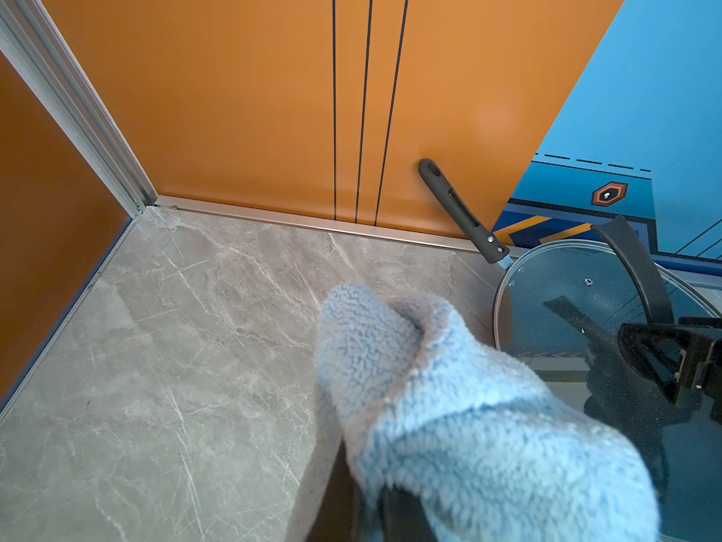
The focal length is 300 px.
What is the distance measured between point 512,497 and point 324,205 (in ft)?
1.63

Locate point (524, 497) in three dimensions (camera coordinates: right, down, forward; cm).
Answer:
(3.5, 4.5, 6.4)

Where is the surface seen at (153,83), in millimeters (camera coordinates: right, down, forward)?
(-264, -224, 392)

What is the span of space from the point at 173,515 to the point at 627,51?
63.5 cm

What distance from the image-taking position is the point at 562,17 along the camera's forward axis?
0.28 m

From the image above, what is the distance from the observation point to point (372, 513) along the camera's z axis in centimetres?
6.4

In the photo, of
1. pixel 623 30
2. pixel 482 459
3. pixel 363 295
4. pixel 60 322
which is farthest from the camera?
pixel 60 322

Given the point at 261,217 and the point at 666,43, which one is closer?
the point at 666,43

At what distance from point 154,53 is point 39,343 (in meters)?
0.38

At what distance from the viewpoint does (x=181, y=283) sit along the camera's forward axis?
0.44 metres

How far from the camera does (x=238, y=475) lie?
0.33 metres

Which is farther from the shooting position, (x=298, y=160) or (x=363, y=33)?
(x=298, y=160)

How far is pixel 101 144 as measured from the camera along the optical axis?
451mm

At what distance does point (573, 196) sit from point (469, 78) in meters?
0.25

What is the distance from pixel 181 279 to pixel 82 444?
0.656 ft

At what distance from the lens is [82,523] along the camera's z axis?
30.5 centimetres

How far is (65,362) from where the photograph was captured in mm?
382

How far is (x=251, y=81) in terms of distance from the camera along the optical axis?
37.4 centimetres

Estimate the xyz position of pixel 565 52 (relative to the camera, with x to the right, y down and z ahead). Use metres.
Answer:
(0.215, -0.215, 0.306)

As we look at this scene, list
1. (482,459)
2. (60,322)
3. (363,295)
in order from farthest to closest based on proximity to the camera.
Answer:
1. (60,322)
2. (363,295)
3. (482,459)

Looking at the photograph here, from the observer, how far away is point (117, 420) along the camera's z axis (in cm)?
35.1

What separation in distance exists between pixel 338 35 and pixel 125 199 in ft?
1.42
